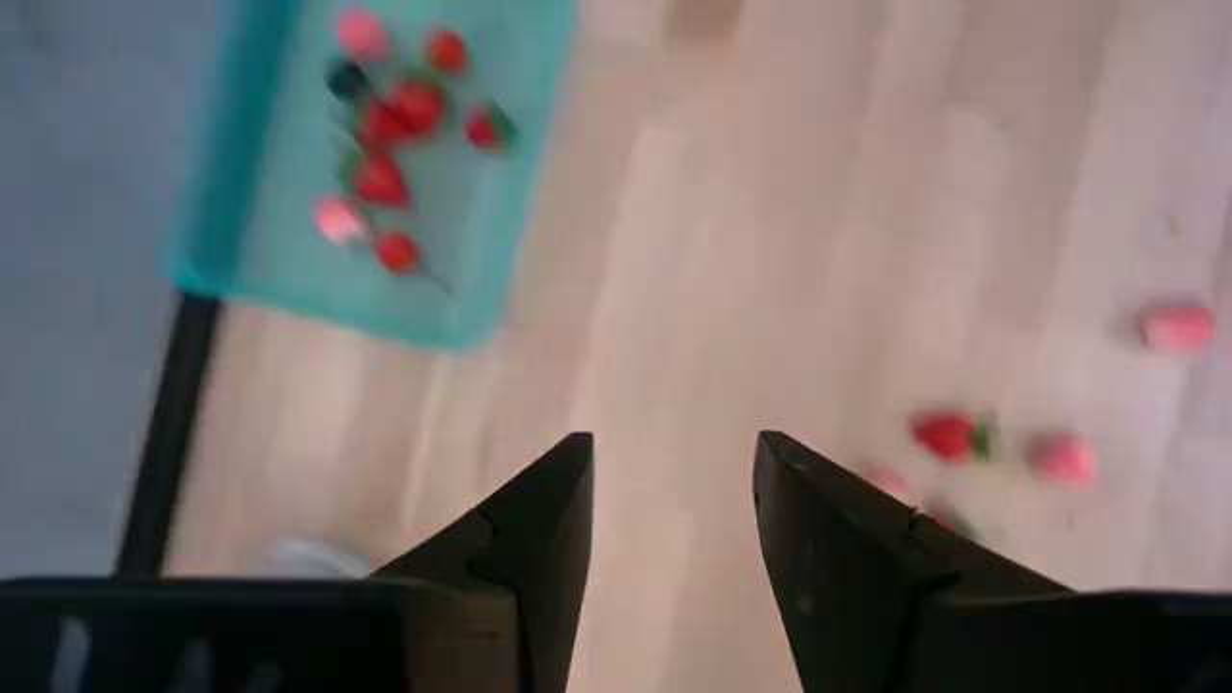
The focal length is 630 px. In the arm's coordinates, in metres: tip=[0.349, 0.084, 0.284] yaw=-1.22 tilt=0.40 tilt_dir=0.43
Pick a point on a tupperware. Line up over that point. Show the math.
Tupperware: at (447, 216)
Going straight down, the gripper lands at: (655, 409)
Gap right in the image ≈ -0.133 m
Gap up in the image ≈ 0.124 m
Image right, in the arm's axes = (cos(yaw), sin(yaw)) = (cos(-1.22), sin(-1.22)) = (0.344, -0.939)
Image up, in the arm's axes = (-sin(yaw), cos(yaw)) = (0.939, 0.344)
Move = gap right × image right + gap up × image up = -0.133 × (0.344, -0.939) + 0.124 × (0.939, 0.344) = (0.071, 0.168) m
Target = tip + move = (0.349, 0.084) + (0.071, 0.168) = (0.420, 0.252) m
Distance to move = √(0.071² + 0.168²) = 0.182 m
Lined up already (within 0.02 m)? 0.182 ≥ 0.02, so no
